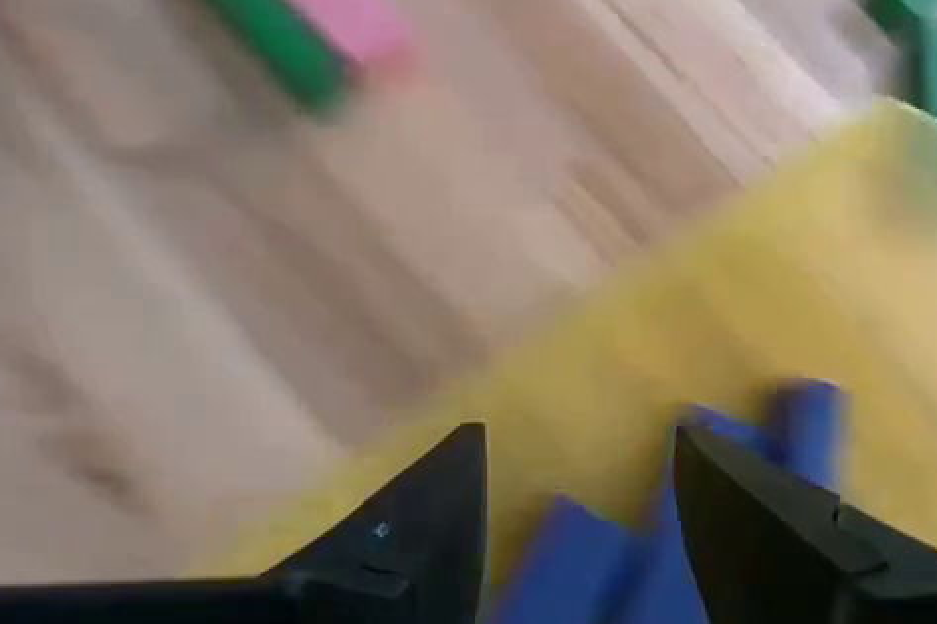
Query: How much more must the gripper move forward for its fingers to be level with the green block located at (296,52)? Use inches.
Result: About 4.6 in.
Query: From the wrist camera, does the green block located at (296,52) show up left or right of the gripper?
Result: Left.
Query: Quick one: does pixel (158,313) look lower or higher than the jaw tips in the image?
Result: Higher.
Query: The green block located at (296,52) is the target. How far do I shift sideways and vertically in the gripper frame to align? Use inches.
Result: Left by 3.3 in, up by 2.7 in.
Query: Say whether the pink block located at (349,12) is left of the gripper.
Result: Yes.
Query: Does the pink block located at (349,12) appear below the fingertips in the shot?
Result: No.
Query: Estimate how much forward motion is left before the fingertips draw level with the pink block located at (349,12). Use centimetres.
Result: About 14.4 cm.
